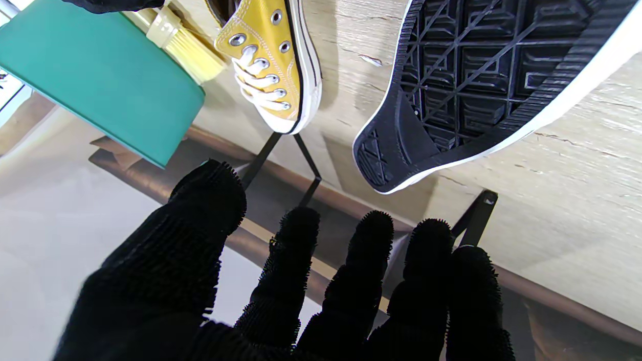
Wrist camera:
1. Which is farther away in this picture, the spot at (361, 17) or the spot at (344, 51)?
The spot at (344, 51)
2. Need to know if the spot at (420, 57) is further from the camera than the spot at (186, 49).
No
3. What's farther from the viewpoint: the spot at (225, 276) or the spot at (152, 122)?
The spot at (225, 276)
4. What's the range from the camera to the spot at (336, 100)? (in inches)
12.1 inches
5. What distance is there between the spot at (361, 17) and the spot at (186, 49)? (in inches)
10.4 inches
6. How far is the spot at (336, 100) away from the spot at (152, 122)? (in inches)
11.5 inches
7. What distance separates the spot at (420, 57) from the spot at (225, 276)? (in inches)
21.6 inches
